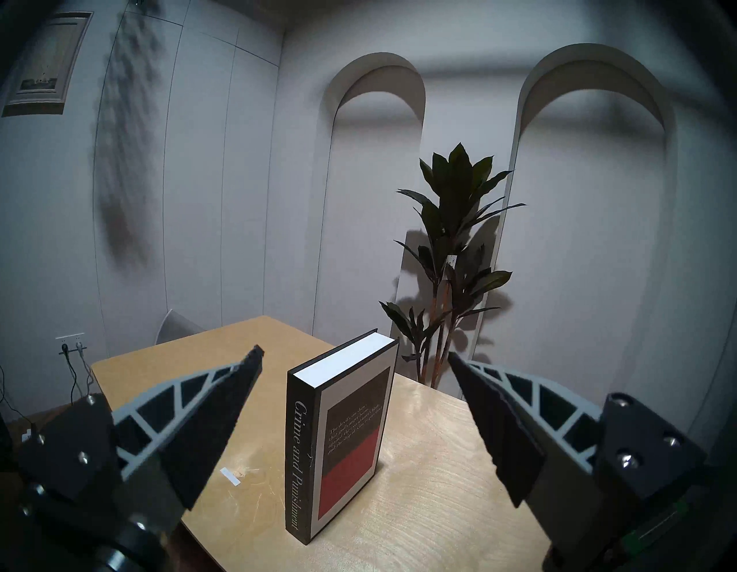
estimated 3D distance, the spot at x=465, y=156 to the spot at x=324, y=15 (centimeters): 164.5
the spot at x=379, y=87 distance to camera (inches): 70.2
